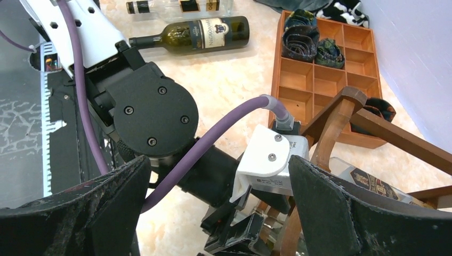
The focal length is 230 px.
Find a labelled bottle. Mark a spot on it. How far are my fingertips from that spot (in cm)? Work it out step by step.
Where the fingertips would meet: pixel (219, 161), depth ≈ 14.9 cm
Labelled bottle: pixel (217, 34), depth ≈ 55.5 cm
Ahead = object depth - fingertip depth = 55.5 - 14.9 = 40.6 cm
Right of the fingertips ≈ -1.8 cm
Down from the fingertips ≈ -25.0 cm
Straight-line distance = √(ahead² + right² + down²) = √(40.6² + (-1.8)² + (-25.0)²) = 47.7 cm
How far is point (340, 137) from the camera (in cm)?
52.0
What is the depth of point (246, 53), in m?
0.623
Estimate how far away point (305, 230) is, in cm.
12.1
